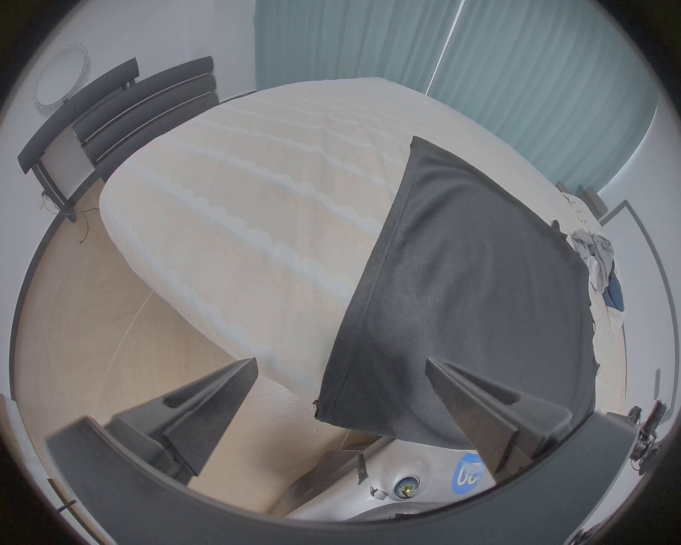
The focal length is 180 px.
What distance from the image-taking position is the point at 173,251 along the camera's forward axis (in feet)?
0.458

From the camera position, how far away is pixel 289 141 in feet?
0.773

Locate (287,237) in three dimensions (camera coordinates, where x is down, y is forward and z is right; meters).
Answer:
(-0.031, 0.161, -0.047)

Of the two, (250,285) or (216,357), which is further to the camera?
(216,357)

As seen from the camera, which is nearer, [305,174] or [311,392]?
[311,392]

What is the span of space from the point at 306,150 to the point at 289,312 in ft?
0.727

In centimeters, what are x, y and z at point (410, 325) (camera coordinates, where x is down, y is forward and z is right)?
(4.4, 14.1, 5.8)

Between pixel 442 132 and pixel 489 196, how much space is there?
297 mm

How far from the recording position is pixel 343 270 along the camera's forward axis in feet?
0.513

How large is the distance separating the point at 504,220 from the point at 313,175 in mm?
318

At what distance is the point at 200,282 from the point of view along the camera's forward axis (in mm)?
135

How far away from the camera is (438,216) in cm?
20.5

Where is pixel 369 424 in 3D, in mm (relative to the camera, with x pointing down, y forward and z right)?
(110, 109, 22)

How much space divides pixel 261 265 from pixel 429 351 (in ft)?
0.509

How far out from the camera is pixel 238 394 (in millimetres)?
71

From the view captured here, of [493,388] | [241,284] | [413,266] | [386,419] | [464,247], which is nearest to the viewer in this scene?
[493,388]

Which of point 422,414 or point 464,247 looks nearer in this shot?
point 422,414

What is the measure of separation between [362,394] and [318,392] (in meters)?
0.033

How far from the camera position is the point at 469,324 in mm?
149

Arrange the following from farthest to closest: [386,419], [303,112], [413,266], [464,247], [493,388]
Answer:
[303,112] → [464,247] → [413,266] → [386,419] → [493,388]

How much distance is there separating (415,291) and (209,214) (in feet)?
0.696

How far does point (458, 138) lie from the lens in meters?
0.415

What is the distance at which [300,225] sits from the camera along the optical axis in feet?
0.554
